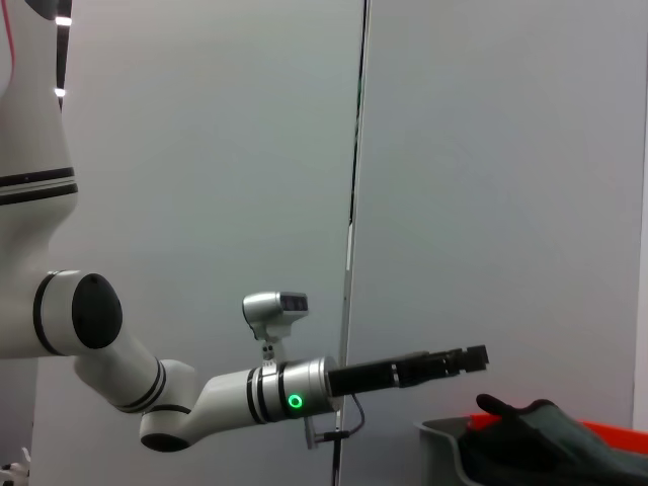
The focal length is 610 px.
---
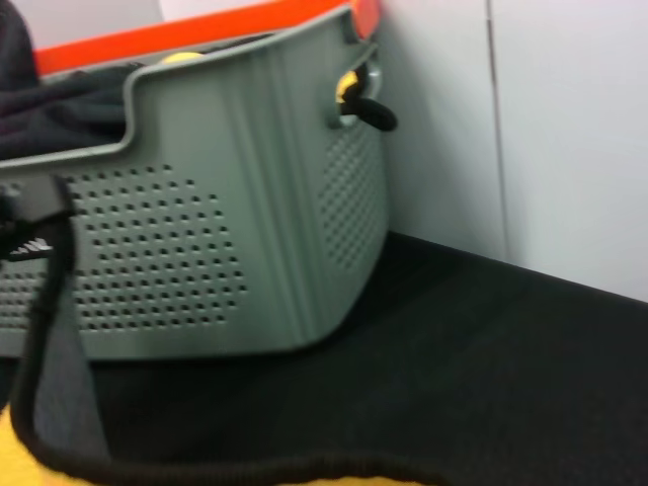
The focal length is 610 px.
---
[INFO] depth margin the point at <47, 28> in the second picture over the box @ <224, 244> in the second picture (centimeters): 26.4
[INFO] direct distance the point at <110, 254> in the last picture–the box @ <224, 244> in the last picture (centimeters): 7.0
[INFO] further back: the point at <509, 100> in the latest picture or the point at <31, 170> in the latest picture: point at <509, 100> in the latest picture
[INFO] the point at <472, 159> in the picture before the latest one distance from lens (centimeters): 82.0
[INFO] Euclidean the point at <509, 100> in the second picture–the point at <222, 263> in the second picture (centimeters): 23.0
